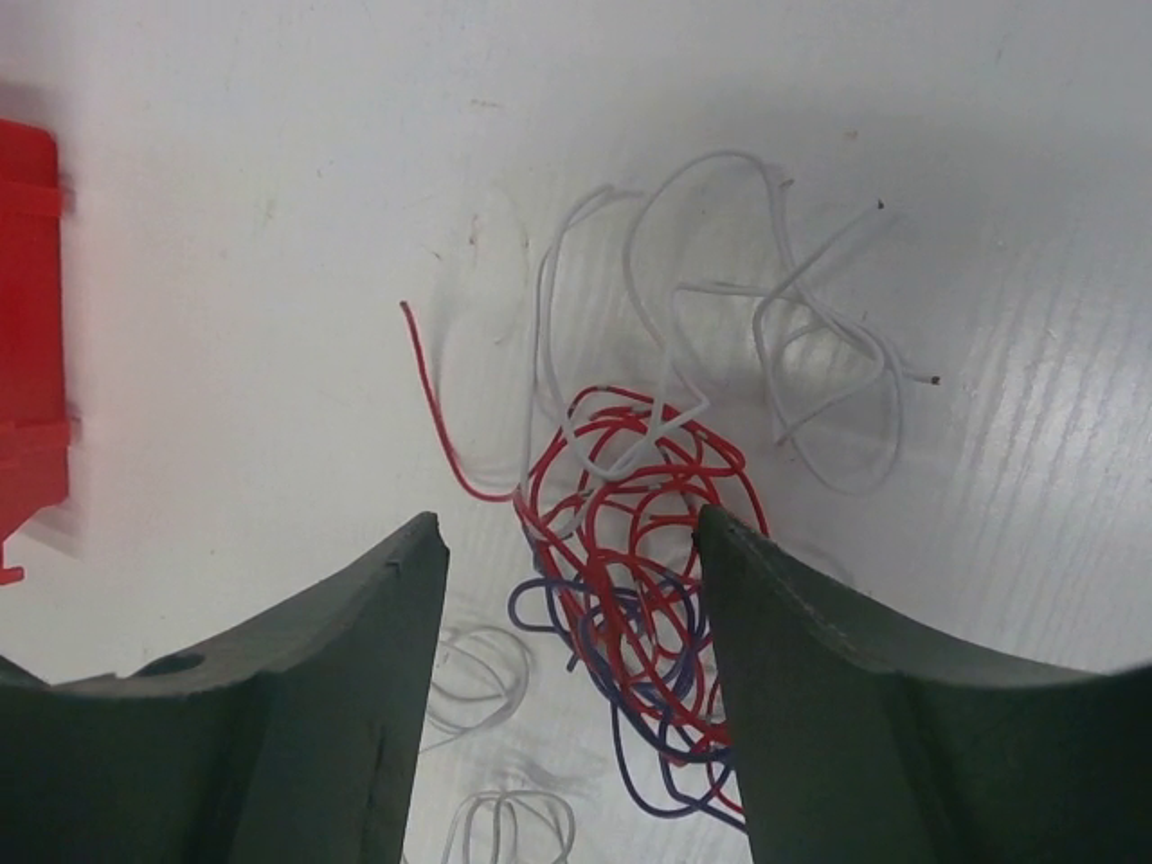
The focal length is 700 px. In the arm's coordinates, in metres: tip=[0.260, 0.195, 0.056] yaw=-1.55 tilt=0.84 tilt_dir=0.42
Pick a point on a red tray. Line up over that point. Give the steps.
Red tray: at (33, 422)
Spot straight below the gripper: (637, 489)
Offset right in the image ≈ -0.245 m
Offset up in the image ≈ 0.010 m
Image right, in the arm's axes = (cos(yaw), sin(yaw)) = (cos(-1.55), sin(-1.55)) = (0.021, -1.000)
Image up, in the arm's axes = (-sin(yaw), cos(yaw)) = (1.000, 0.021)
Move = offset right × image right + offset up × image up = -0.245 × (0.021, -1.000) + 0.010 × (1.000, 0.021) = (0.005, 0.245) m
New position = tip + move = (0.260, 0.195) + (0.005, 0.245) = (0.265, 0.440) m
Distance to move = √(0.005² + 0.245²) = 0.245 m
Already lined up (within 0.02 m)? 0.245 ≥ 0.02, so no
